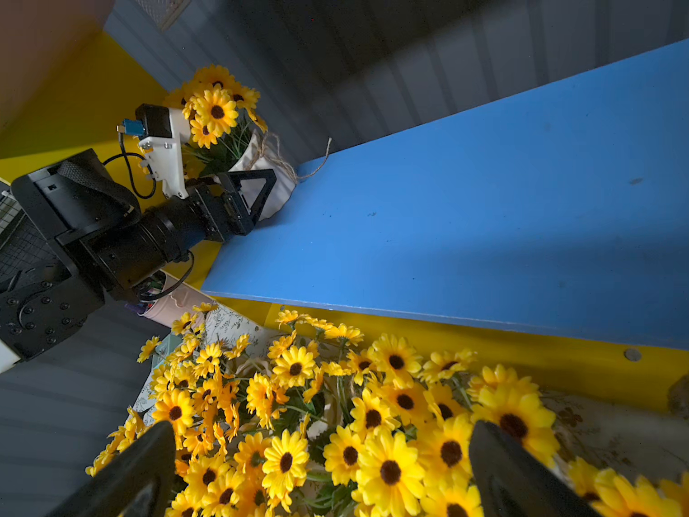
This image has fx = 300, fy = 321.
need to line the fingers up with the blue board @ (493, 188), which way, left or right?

Right.

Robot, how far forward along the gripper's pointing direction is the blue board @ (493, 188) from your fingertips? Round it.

17 cm.

